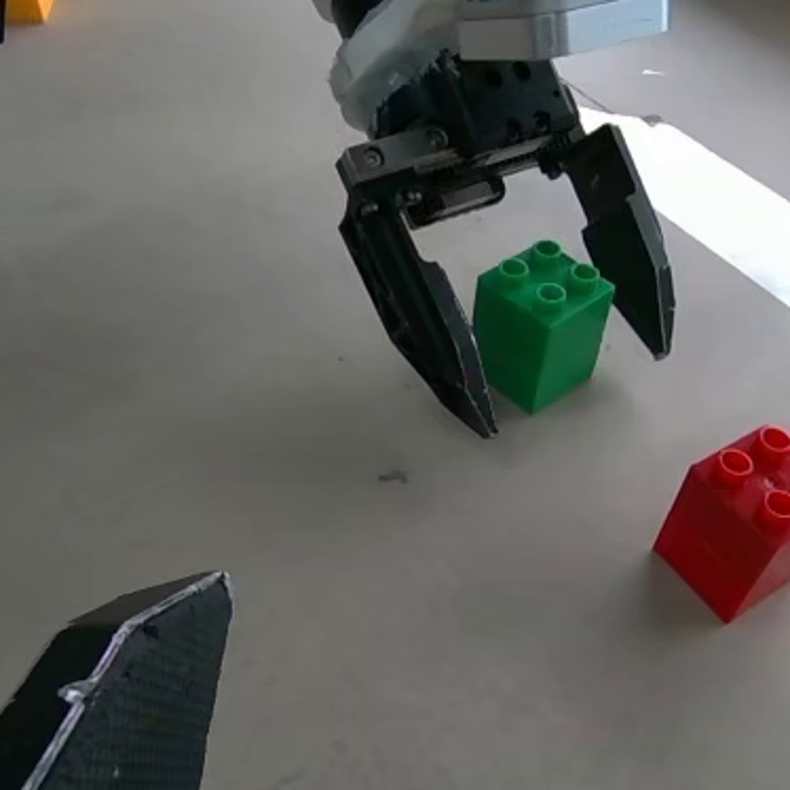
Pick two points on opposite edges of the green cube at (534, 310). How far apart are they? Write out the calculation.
True size ≈ 4.5 cm
Edges: (502, 262), (582, 382)
Size in the image = √((582 - 502)² + (382 - 262)²) = 144 px
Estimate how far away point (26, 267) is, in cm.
28.0
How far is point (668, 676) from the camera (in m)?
0.203
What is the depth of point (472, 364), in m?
0.237
